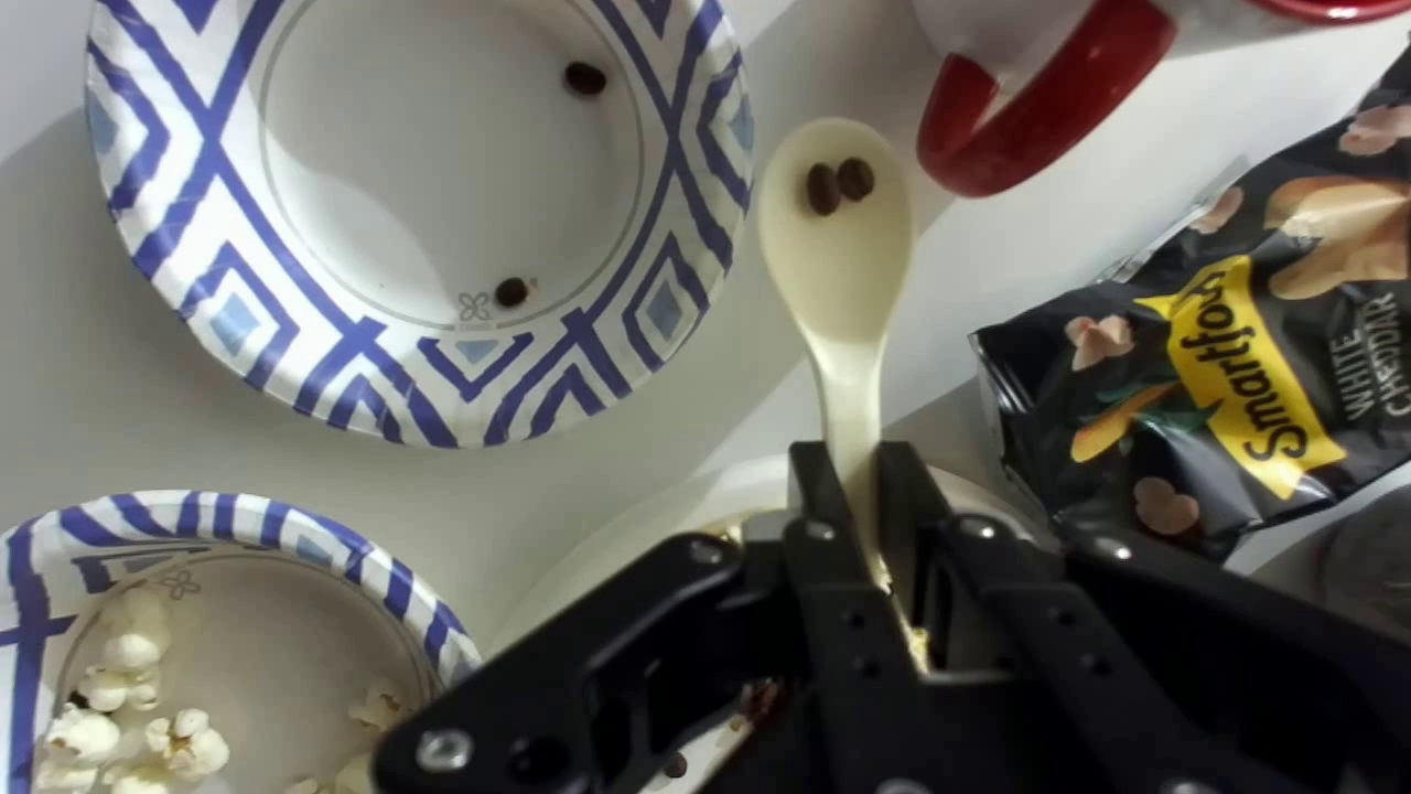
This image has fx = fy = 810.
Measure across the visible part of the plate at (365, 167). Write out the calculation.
True span ≈ 13.9 cm
Edge pixels: (116, 223), (741, 223)
Span in pixels = 741 − 116 = 625 px
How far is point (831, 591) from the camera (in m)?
0.104
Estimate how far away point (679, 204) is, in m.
0.209
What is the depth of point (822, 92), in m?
0.233
